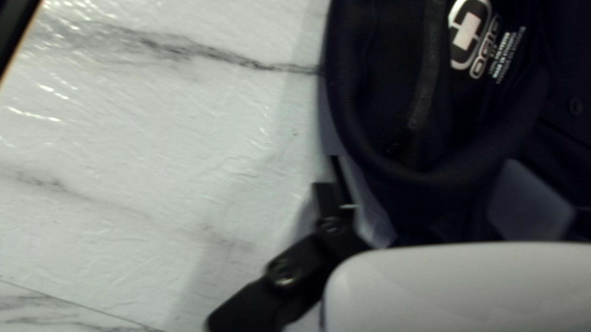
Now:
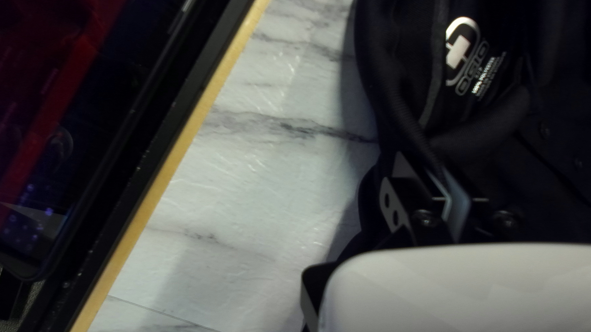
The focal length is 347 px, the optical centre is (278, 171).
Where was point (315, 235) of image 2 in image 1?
[203, 187]
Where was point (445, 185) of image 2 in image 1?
on the gripper
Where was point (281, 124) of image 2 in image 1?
[142, 40]
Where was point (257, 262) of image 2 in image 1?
[125, 219]
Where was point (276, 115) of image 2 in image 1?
[133, 27]
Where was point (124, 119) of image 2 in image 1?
out of view
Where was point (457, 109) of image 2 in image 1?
moved
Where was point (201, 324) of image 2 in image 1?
[55, 296]
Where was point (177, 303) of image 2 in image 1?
[17, 267]
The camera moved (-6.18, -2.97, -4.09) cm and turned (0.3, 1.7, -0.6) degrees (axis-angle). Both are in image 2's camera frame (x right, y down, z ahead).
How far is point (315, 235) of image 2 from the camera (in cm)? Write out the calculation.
Match in image 1: (203, 187)
Lens distortion: small
With the camera's turn undone = (203, 187) rotated by (-0.3, -1.7, 0.6) degrees = (192, 188)
Shift in x = 192 - 315 = -123 px
Pixels from centre = 192 - 278 = -86 px
Depth = (focal length * move right - pixels from centre * move ahead) / shift = (347 * (-6.18) - (-86) * (-4.09)) / (-123) = (-2144.46 - 351.74) / (-123) = -2496.2 / (-123) = 20.3 cm
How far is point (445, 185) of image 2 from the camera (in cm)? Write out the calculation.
Match in image 1: it moves with the camera, so can't triangulate
Depth by eye ≈ 13.4 cm
